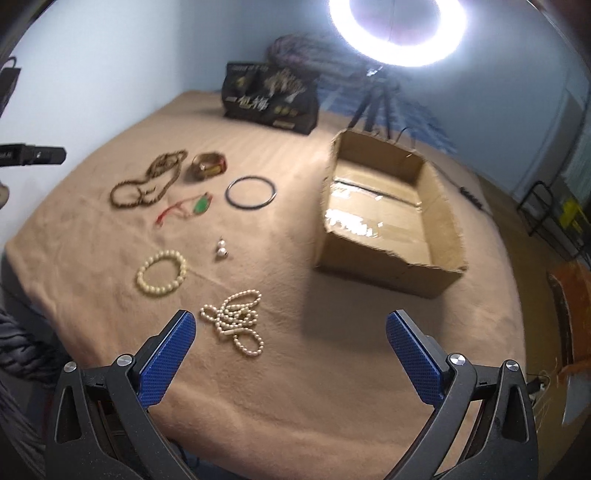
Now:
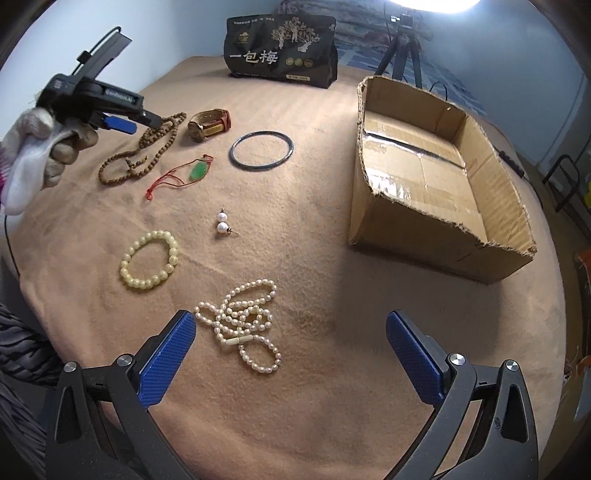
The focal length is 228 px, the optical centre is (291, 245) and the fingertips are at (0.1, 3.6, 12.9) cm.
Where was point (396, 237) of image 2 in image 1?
[346, 262]
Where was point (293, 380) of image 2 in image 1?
[272, 361]
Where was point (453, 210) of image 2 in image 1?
[400, 241]
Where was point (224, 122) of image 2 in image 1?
[221, 165]
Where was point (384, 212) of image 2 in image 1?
[336, 245]
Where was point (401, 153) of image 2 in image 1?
[361, 197]
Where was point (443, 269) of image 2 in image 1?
[390, 287]
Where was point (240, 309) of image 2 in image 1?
[234, 310]
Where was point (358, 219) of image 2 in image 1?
[319, 249]
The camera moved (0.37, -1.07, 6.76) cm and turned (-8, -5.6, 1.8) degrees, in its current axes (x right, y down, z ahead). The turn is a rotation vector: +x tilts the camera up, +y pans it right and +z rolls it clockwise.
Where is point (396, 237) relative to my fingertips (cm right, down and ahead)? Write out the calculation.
Match in image 1: (346, 262)
Lens distortion: too large to triangulate
Estimated depth ≈ 14.2 cm
Right of the camera ≈ 7.1 cm
Down from the camera ≈ -0.5 cm
From the fingertips = (right, down, depth) - fingertips = (7.1, -0.5, 14.2) - (0.1, 3.6, 12.9) = (7.0, -4.1, 1.3) cm
Would closing now pinch that exact spot? no
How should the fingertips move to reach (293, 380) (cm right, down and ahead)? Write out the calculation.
Match in image 1: (272, 361)
Lens distortion: large, but it has little effect on this depth
Without the rotation = (272, 361) rotated by (8, 5.6, -1.8) degrees = (298, 323)
Parallax in y = 323 - 380 = -57 px
Pixels from centre = 323 - 245 = 78 px
Depth = (focal length * move down - pixels from centre * move ahead) / parallax = (228 * (-1.07) - 78 * 6.76) / (-57) = (-243.96 - 527.28) / (-57) = -771.24 / (-57) = 13.5 cm
Right of the camera ≈ 0.2 cm
Down from the camera ≈ 9.1 cm
From the fingertips = (right, down, depth) - fingertips = (0.2, 9.1, 13.5) - (0.1, 3.6, 12.9) = (0.1, 5.5, 0.6) cm
Would closing now pinch that exact spot? no
